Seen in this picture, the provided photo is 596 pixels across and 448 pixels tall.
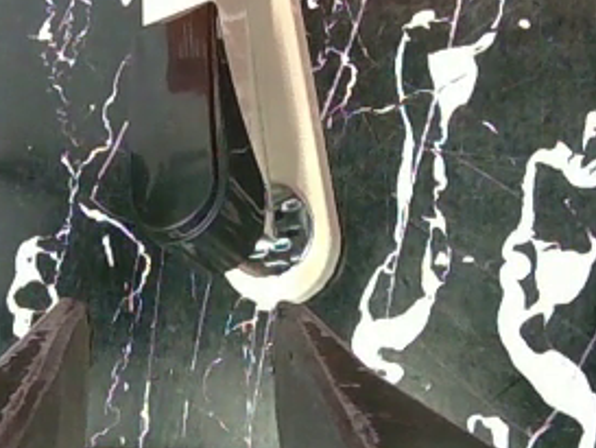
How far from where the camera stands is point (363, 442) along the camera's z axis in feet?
0.288

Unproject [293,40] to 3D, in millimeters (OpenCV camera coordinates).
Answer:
(-2, -55, 260)

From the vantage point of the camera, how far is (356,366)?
114 millimetres

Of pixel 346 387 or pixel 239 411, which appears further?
pixel 239 411

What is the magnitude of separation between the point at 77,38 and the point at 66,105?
0.084 feet

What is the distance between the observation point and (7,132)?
12.28 inches

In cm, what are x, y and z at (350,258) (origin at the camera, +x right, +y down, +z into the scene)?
(1.4, 1.0, 25.0)

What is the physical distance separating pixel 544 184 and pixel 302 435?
0.464 feet

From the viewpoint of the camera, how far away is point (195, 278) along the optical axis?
27.0cm

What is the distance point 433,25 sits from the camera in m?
0.252

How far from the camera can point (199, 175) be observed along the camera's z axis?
201mm

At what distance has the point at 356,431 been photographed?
9.1 cm

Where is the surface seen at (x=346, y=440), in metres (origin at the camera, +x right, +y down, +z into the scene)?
(0.005, 0.022, 0.088)

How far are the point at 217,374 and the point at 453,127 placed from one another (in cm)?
10.1

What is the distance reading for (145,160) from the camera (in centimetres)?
20.9

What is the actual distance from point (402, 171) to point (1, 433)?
0.176 metres

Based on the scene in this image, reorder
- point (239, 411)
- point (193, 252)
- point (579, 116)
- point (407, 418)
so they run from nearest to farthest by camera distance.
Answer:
point (407, 418)
point (193, 252)
point (579, 116)
point (239, 411)

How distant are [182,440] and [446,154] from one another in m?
0.117

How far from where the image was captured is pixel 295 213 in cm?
24.9

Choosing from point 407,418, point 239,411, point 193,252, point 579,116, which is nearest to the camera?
point 407,418

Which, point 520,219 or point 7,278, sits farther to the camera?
point 7,278
